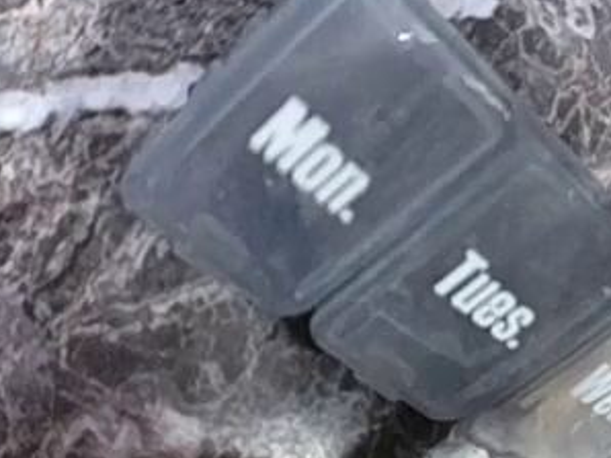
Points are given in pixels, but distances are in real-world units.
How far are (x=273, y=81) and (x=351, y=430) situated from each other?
2.31 inches

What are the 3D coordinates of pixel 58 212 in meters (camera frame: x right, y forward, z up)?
(-0.032, 0.088, 0.002)

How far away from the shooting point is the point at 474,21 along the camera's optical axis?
112mm

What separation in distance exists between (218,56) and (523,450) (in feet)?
0.243

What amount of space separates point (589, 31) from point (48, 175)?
100 millimetres

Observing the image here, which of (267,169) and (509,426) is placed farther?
(509,426)

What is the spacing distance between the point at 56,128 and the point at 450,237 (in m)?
0.052

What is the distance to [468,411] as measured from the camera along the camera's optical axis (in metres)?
0.097

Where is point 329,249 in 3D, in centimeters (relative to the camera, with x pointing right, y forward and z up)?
(0.3, 8.2, -0.2)

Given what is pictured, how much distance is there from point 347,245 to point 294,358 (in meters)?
0.027

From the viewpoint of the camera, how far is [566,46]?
0.121 metres

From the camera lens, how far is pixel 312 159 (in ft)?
0.250

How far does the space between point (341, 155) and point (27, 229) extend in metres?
0.042

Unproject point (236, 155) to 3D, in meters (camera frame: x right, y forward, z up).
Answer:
(-0.008, 0.076, 0.008)

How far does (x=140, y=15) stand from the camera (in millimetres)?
91

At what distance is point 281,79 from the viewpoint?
0.072m

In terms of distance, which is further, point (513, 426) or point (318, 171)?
point (513, 426)

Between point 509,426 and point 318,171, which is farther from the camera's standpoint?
point 509,426

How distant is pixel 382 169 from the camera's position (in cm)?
7.7

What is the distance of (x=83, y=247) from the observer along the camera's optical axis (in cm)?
9.0

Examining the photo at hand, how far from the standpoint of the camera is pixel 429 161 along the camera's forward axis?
3.02 inches
